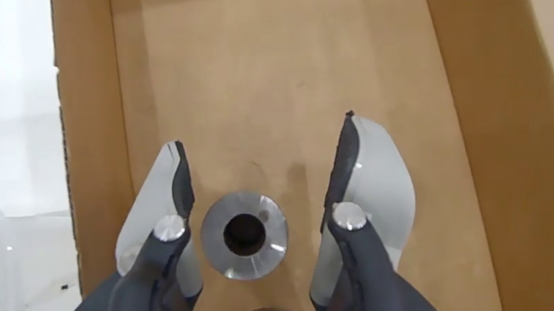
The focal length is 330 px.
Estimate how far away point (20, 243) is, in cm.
18.6
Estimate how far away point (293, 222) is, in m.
0.190
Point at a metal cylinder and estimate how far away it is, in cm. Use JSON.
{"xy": [244, 226], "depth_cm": 14.5}
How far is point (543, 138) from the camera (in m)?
0.149
